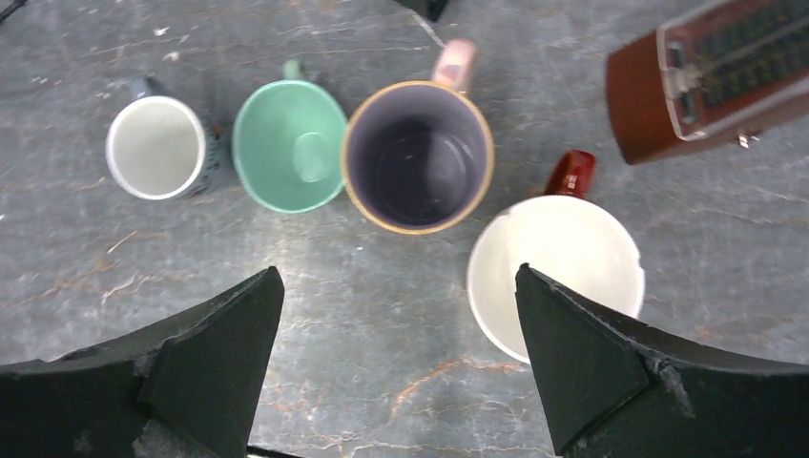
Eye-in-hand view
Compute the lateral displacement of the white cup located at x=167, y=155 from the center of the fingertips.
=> Left: 0.179 metres
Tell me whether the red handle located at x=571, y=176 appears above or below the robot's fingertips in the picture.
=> Above
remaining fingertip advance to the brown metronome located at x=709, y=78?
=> Approx. 0.149 metres
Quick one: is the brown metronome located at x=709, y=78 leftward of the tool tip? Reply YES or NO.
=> NO
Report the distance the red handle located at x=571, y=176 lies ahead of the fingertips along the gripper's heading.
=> Approx. 0.117 metres
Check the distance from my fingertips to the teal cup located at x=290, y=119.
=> Approx. 0.227 metres
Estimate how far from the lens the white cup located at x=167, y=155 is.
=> Approx. 0.314 metres
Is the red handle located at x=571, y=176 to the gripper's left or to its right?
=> Right
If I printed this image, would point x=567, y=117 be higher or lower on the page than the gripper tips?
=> Higher
